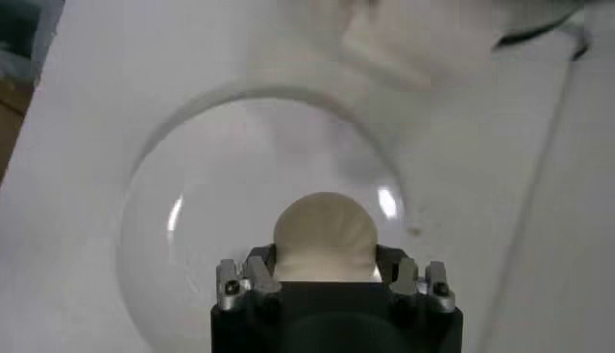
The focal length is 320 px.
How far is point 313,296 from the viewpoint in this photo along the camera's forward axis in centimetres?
15.3

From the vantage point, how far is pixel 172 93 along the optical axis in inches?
13.06

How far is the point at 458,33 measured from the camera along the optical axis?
0.394 meters

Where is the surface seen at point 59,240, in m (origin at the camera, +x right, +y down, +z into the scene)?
(-0.258, 0.064, 0.319)

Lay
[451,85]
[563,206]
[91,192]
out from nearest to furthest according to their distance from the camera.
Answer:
[91,192] < [451,85] < [563,206]

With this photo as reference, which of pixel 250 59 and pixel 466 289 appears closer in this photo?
pixel 250 59

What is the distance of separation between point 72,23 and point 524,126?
54.4 centimetres

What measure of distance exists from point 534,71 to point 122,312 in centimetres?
58.8

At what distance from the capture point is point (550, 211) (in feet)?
1.443

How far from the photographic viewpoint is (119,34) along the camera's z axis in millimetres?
318

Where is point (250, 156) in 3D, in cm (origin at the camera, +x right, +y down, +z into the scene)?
(-6.6, -2.3, 34.5)

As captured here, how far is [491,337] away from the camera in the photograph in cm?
44.0

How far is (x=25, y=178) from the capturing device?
12.17 inches

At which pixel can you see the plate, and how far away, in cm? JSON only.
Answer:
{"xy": [162, 240], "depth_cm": 33.1}

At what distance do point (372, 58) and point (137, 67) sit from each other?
0.258m

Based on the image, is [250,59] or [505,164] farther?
[505,164]

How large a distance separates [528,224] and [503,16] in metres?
0.283

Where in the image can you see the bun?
(325,237)

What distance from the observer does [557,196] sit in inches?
17.30
